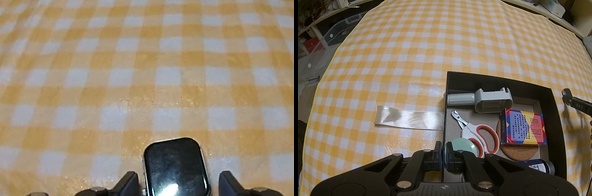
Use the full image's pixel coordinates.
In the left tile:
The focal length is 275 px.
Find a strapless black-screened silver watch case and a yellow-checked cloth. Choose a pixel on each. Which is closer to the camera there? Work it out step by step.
Strapless black-screened silver watch case: pixel (176, 174), depth ≈ 15.8 cm
Yellow-checked cloth: pixel (175, 46), depth ≈ 23.8 cm
Compare the depths: 15.8 < 23.8
Closer: strapless black-screened silver watch case
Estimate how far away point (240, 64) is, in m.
0.22
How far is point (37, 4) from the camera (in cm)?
28.1
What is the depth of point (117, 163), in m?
0.17
